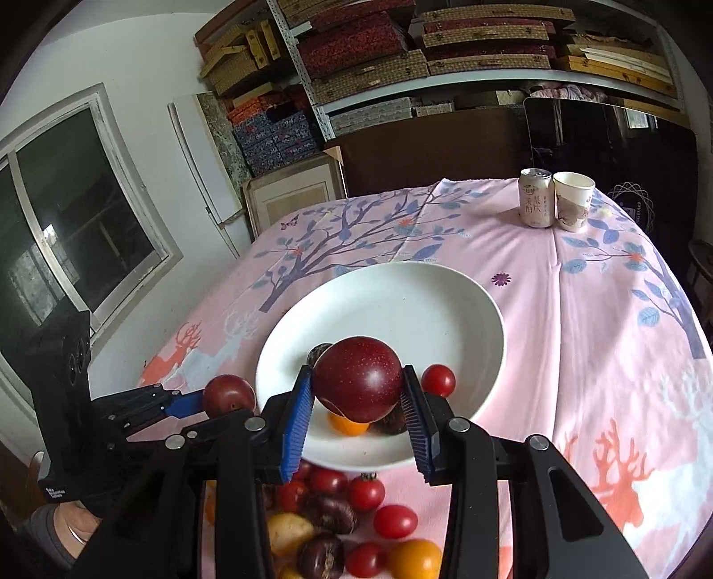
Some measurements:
Q: Compare the spot at column 428, row 515 with the plate at column 401, row 303: which one is closer to the camera?
A: The spot at column 428, row 515 is the nearer one.
Q: How far is the spot at column 329, row 384 from where the picture was taken?
A: Somewhere near 0.113 metres.
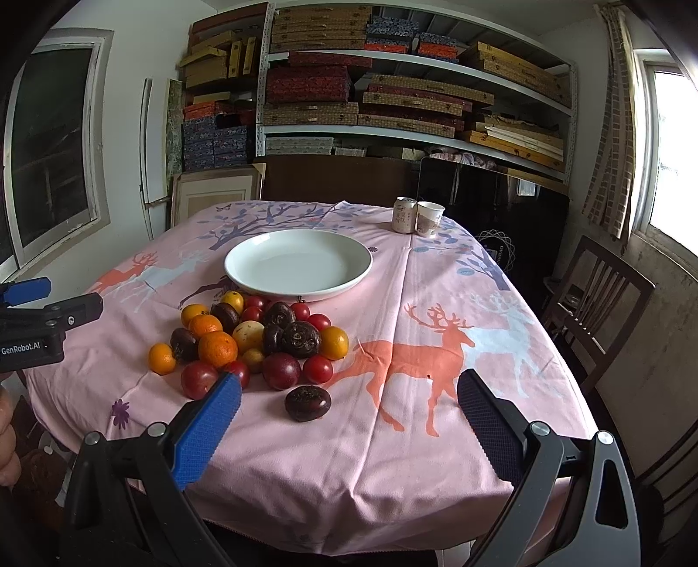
Q: Compare the can at column 403, row 215 with the empty white plate at column 299, row 265: which one is closer to the camera?
A: The empty white plate is the nearer one.
Q: How far is the paper cup at column 429, row 218 from where the picture was taken?
A: Somewhere near 0.651 metres.
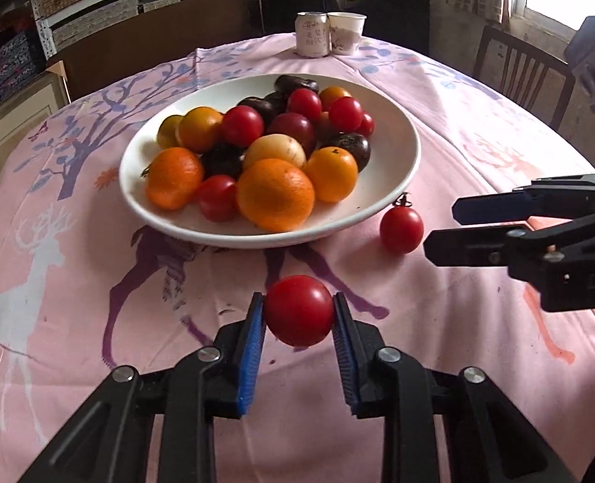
Q: Compare the drink can at column 312, row 33 with the pink tablecloth at column 463, row 131: which one is closer to the camera?
A: The pink tablecloth is the nearer one.
Q: How far is the white plate at column 394, row 187 from where the picture was taken?
A: Somewhere near 0.177 metres.
